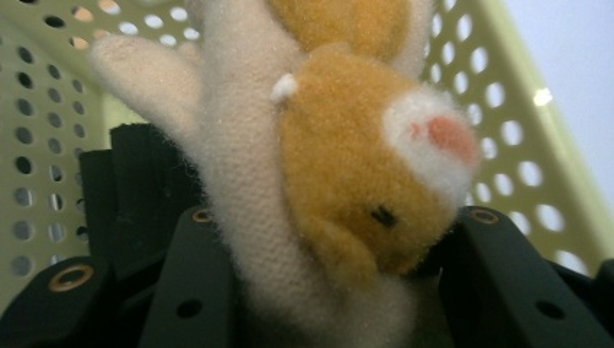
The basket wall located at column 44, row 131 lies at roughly 0.156 meters from the camera.
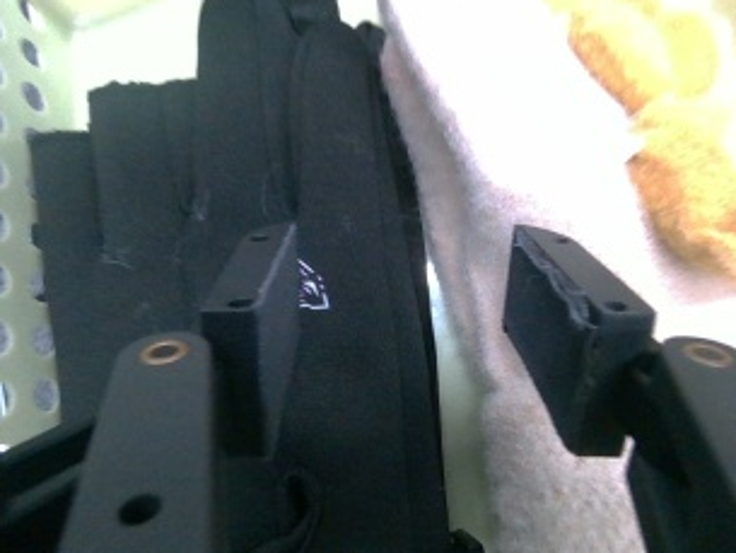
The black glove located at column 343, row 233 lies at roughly 0.128 meters from the camera.
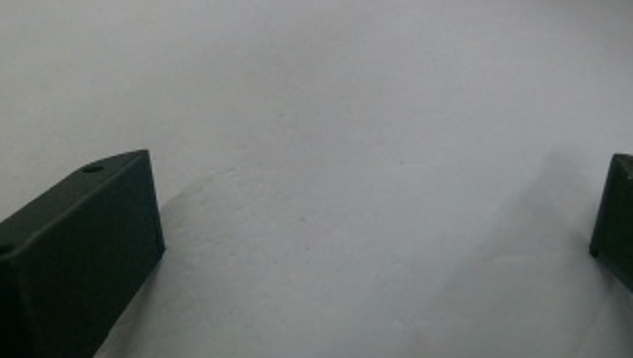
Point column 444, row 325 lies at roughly 0.088 meters from the camera.
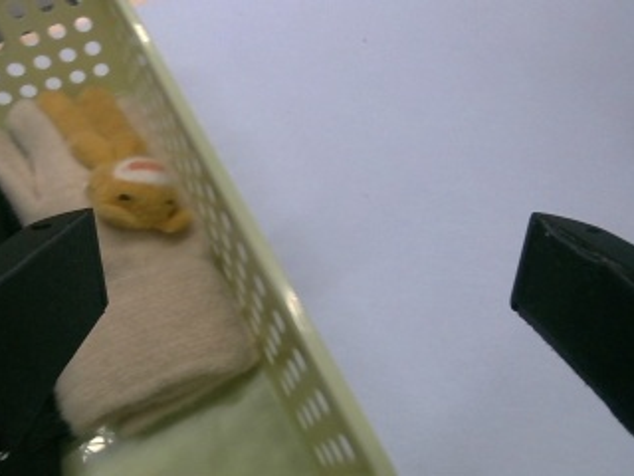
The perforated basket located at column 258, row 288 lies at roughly 0.160 meters from the camera.
